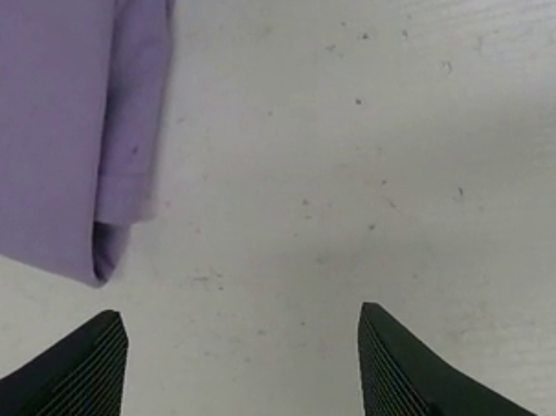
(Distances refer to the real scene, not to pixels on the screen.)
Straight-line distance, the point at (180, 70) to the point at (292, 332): 4.5 inches.
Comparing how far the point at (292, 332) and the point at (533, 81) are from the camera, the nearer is the point at (533, 81).
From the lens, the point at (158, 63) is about 11.0 inches away.
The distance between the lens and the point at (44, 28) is 10.8 inches.
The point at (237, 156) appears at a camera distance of 11.2 inches.
